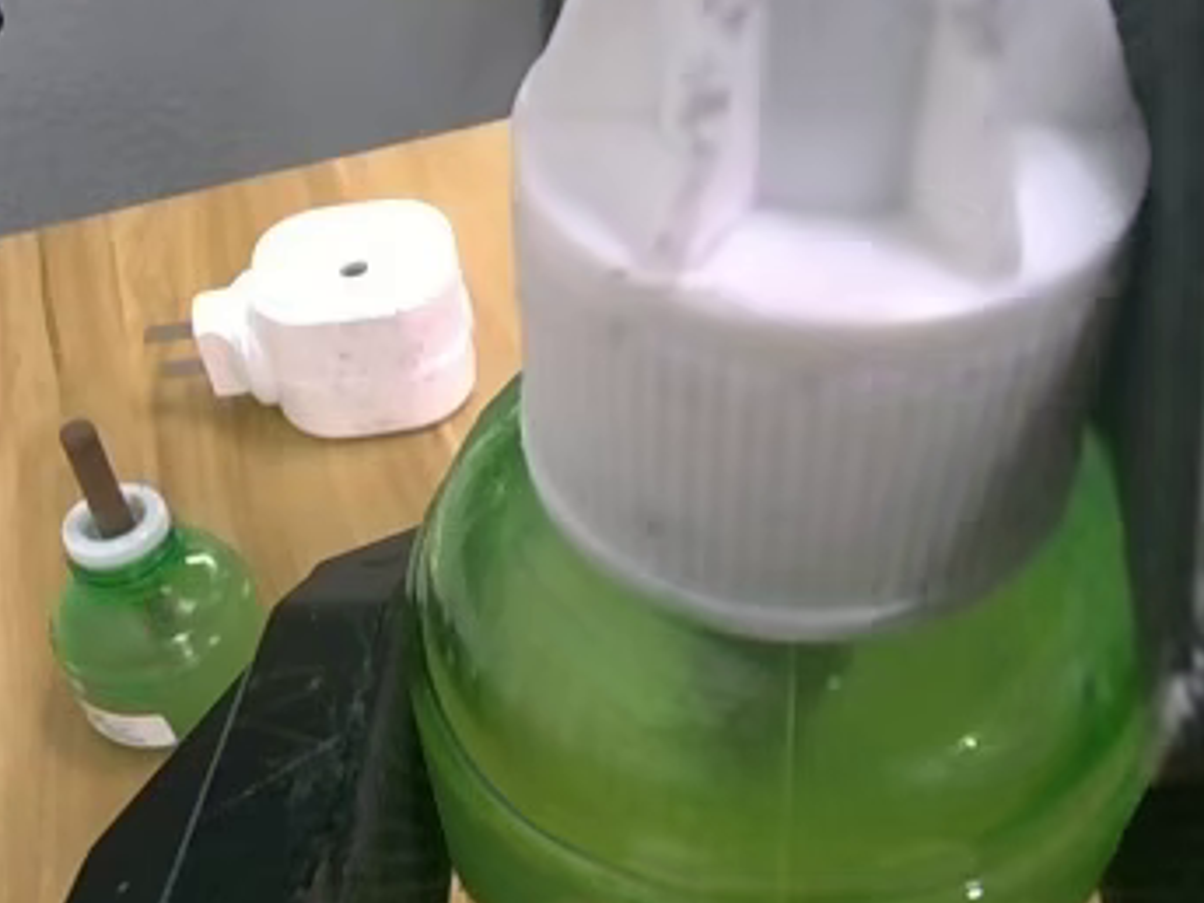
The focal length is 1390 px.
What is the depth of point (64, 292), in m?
0.45
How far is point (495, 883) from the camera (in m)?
0.07
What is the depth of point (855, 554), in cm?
5.2
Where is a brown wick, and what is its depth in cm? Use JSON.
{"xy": [106, 502], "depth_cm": 27.9}
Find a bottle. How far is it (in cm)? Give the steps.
Location: (152, 631)
Opposite edges: (58, 659), (178, 522)
Span in the image = sqrt((178 - 58)**2 + (659 - 522)**2) = 182 px
Actual span ~ 3.9 cm
Depth = focal length * actual span / span in the image = 1390 * 3.9 / 182 = 29.8 cm
